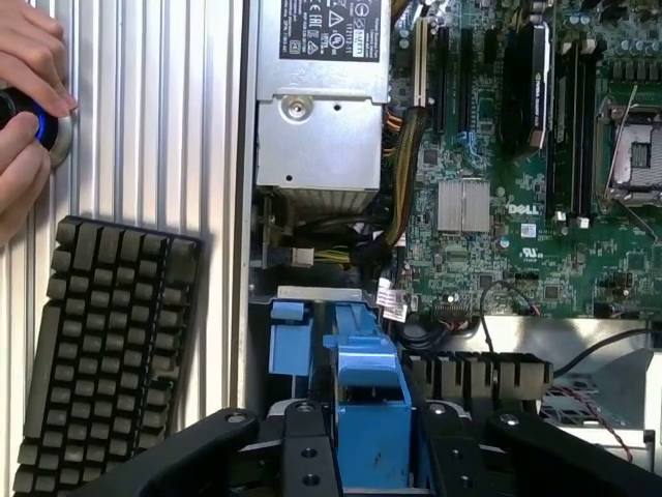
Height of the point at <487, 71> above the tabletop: 0.6 inches
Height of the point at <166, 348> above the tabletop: 1.3 inches
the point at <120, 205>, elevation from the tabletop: 0.0 inches
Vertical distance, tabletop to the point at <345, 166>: 6.5 inches
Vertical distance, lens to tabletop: 14.6 inches
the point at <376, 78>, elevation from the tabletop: 6.5 inches
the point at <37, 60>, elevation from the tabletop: 1.9 inches
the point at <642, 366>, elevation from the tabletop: 3.4 inches
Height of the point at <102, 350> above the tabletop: 1.1 inches
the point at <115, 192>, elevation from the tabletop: 0.0 inches
